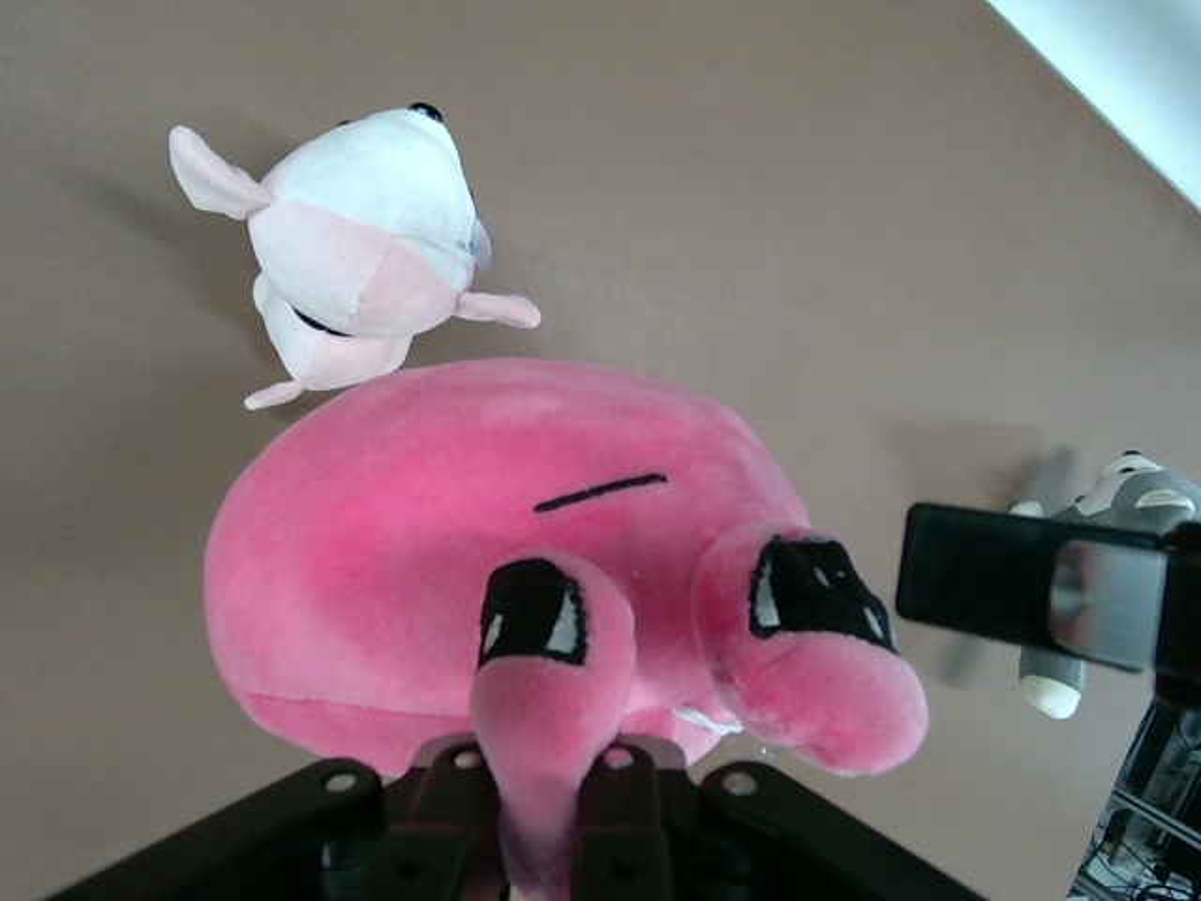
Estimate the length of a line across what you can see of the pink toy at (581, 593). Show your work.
Physical size: about 14.1 cm
Endpoints: (257, 722), (802, 506)
Size in the image = sqrt((802 - 257)^2 + (722 - 506)^2) = 586 px
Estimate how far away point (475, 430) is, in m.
0.174
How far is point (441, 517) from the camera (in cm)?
16.7
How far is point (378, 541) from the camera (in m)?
0.166
